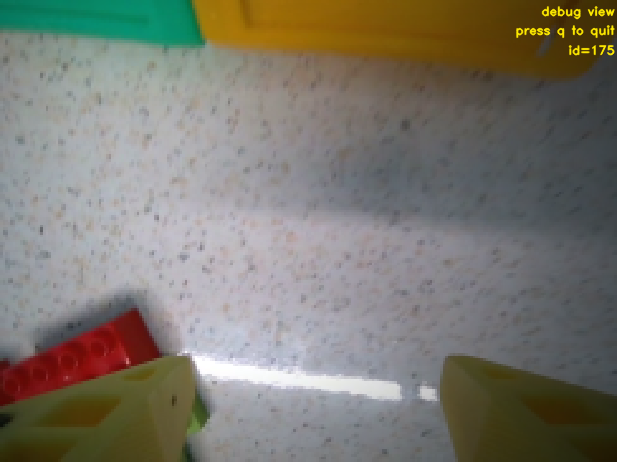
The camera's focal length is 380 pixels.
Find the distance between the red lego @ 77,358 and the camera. Roughly 162 mm
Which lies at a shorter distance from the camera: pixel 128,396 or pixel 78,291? Pixel 128,396
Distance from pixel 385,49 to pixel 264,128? Roughly 60 mm
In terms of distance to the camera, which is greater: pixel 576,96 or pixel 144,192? Pixel 144,192
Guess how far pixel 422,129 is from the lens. Roughly 148 mm
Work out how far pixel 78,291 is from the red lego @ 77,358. Roughly 33 mm
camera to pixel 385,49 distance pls Roughly 116 mm
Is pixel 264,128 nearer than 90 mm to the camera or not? No
